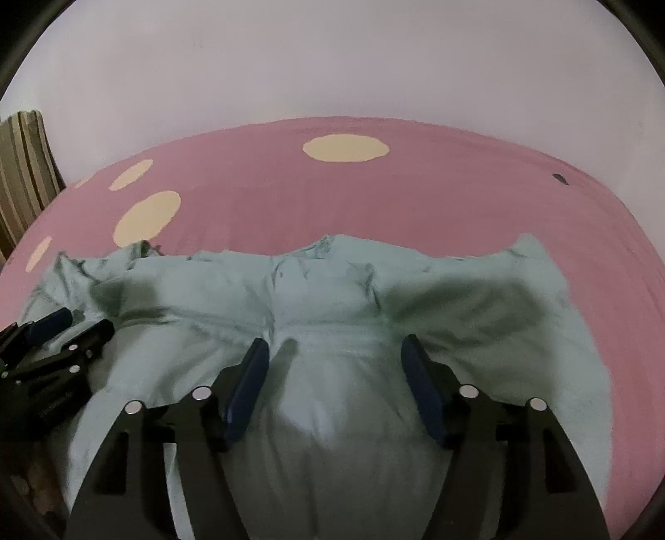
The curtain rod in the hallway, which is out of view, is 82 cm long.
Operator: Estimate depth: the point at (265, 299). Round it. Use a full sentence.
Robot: The camera sees the point at (265, 299) at a depth of 5 inches.
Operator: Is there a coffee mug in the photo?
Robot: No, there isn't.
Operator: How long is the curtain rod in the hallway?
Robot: 82 cm
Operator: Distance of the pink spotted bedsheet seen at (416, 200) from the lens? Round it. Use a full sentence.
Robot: As far as I can tell, the pink spotted bedsheet seen at (416, 200) is 8 inches from the camera.
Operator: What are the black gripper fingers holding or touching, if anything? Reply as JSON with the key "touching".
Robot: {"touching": "pale grey-green fabric"}
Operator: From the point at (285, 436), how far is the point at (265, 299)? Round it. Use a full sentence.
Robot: Taking depth into account, the point at (285, 436) and the point at (265, 299) are 3 inches apart.
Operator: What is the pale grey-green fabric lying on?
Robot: It is lying on a pink surface with cream-coloured spots.
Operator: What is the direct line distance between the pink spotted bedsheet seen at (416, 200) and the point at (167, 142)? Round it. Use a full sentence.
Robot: In the real scene, the pink spotted bedsheet seen at (416, 200) and the point at (167, 142) are separated by 20 inches, point to point.
